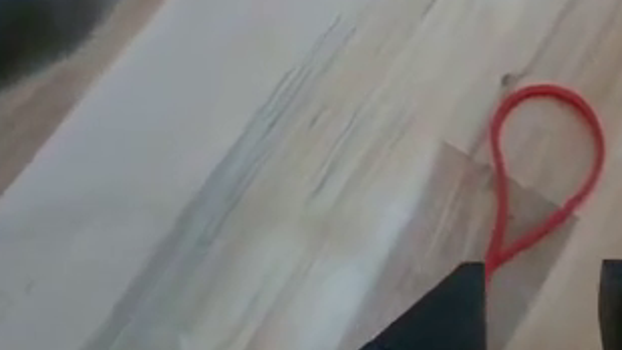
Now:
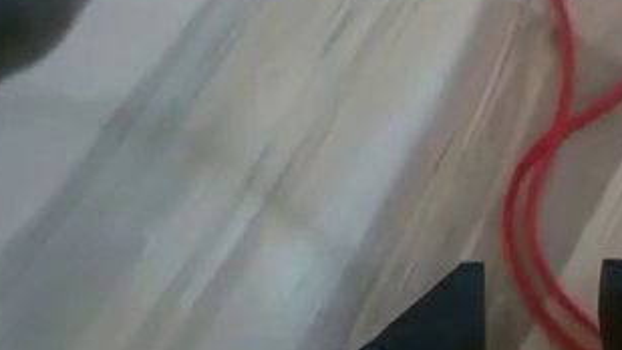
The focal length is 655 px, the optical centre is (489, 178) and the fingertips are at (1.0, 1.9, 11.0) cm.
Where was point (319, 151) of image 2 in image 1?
[304, 281]
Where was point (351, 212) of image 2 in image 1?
[328, 326]
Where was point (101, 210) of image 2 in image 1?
[148, 323]
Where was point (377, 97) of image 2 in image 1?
[353, 233]
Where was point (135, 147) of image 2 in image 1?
[172, 273]
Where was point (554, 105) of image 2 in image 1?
[490, 238]
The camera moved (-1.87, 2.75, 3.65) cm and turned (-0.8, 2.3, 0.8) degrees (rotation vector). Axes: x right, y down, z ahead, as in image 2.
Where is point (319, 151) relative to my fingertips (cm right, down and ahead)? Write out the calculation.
In image 1: (304, 281)
Lens distortion: small
Without the rotation = (304, 281) rotated by (0.8, -2.3, -0.8) degrees = (277, 276)
Parallax in y = 276 - 151 = 125 px
Pixels from centre = 276 - 178 = 98 px
Depth = (focal length * move down - pixels from centre * move ahead) / parallax = (655 * 2.75 - 98 * 3.65) / 125 = (1801.25 - 357.7) / 125 = 1443.55 / 125 = 11.5 cm
Right of the camera = (x - centre x) * depth / focal length = (319 - 489) * 11.5 / 655 = -3.0 cm
Down from the camera = (y - centre y) * depth / focal length = (151 - 178) * 11.5 / 655 = -0.5 cm
From the fingertips = (right, down, depth) - fingertips = (-3.0, -0.5, 11.5) - (1.0, 1.9, 11.0) = (-4.0, -2.4, 0.5) cm
Between the fingers? no
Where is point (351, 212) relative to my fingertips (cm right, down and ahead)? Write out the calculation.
In image 1: (328, 326)
Lens distortion: small
Without the rotation = (328, 326) rotated by (0.8, -2.3, -0.8) degrees = (302, 320)
Parallax in y = 320 - 212 = 108 px
Pixels from centre = 320 - 178 = 142 px
Depth = (focal length * move down - pixels from centre * move ahead) / parallax = (655 * 2.75 - 142 * 3.65) / 108 = (1801.25 - 518.3) / 108 = 1282.95 / 108 = 11.9 cm
Right of the camera = (x - centre x) * depth / focal length = (351 - 489) * 11.9 / 655 = -2.5 cm
Down from the camera = (y - centre y) * depth / focal length = (212 - 178) * 11.9 / 655 = 0.6 cm
From the fingertips = (right, down, depth) - fingertips = (-2.5, 0.6, 11.9) - (1.0, 1.9, 11.0) = (-3.5, -1.3, 0.9) cm
Between the fingers? maybe
